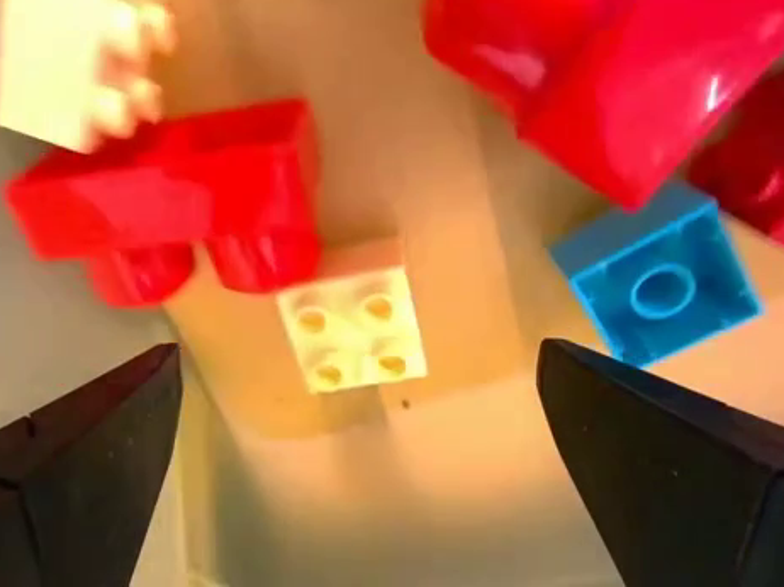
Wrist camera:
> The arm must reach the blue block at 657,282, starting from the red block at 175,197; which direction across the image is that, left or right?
right
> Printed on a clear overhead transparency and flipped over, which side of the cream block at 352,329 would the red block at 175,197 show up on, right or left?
right
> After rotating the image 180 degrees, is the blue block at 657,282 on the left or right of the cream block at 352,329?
left
